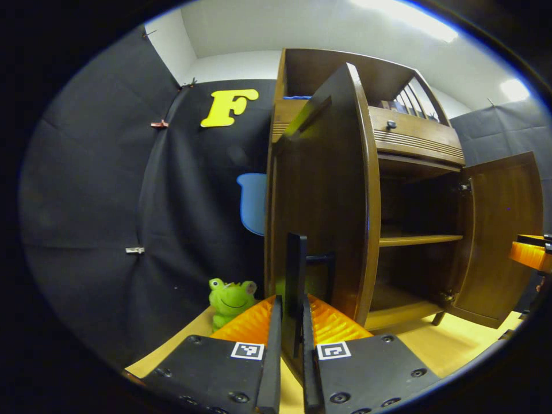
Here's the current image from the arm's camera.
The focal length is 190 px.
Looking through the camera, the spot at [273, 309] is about 10.6 cm away.
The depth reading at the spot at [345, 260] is 12.9 cm.
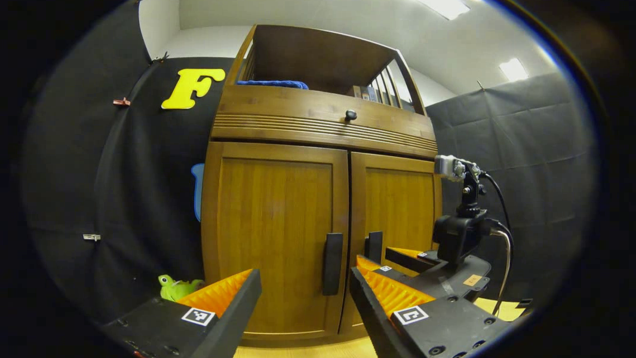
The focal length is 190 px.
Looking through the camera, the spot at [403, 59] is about 62.8 cm away.
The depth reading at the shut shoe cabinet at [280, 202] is 34.8 cm.
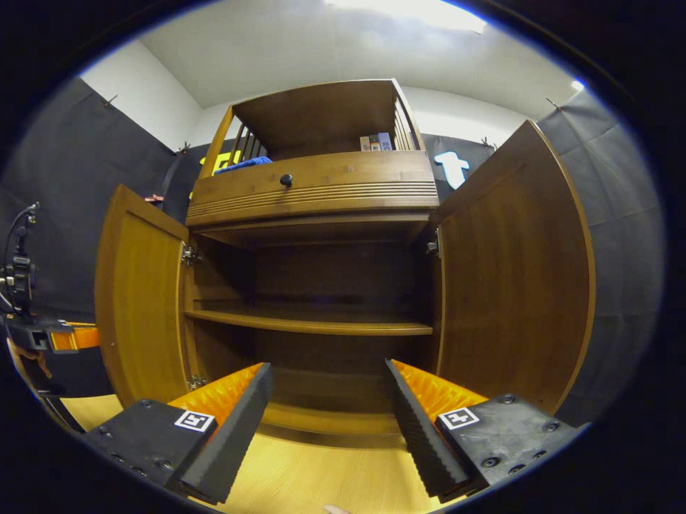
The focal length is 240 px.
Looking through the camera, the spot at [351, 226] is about 47.0 cm away.
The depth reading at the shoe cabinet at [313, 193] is 42.5 cm.
